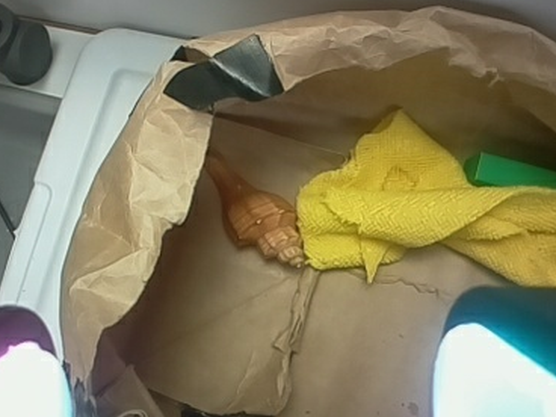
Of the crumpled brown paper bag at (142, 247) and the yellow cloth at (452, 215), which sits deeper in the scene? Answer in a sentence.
Of the crumpled brown paper bag at (142, 247) and the yellow cloth at (452, 215), the camera is farther from the yellow cloth.
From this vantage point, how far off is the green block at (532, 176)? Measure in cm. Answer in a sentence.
In this image, the depth of the green block at (532, 176) is roughly 24.3 centimetres.
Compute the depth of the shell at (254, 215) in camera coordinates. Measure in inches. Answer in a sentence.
The shell at (254, 215) lies at roughly 10.0 inches from the camera.
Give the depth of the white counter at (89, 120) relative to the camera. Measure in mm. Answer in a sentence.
From the lens, the white counter at (89, 120) is about 288 millimetres away.
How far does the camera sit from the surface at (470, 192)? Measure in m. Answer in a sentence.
In this image, the depth of the surface at (470, 192) is roughly 0.236 metres.
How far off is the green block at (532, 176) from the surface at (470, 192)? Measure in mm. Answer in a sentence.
The surface at (470, 192) and the green block at (532, 176) are 34 millimetres apart.
